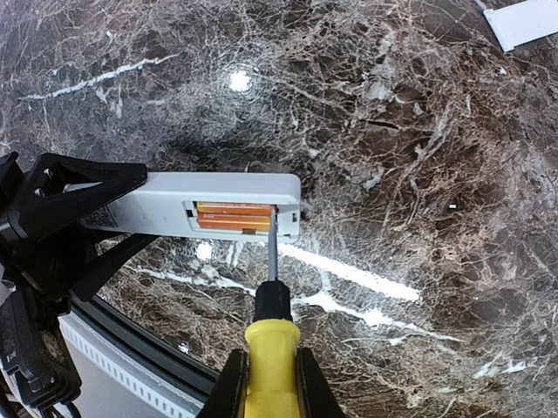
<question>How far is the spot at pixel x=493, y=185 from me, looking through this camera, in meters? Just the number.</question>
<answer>0.137</answer>
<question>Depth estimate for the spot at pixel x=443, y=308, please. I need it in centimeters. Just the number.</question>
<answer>16.1</answer>
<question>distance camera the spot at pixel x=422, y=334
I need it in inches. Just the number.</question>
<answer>6.6</answer>
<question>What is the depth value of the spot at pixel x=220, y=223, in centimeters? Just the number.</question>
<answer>16.3</answer>
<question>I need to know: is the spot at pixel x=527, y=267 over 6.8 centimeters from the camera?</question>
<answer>Yes.</answer>
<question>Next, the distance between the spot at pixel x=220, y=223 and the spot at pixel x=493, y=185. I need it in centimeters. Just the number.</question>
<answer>15.8</answer>
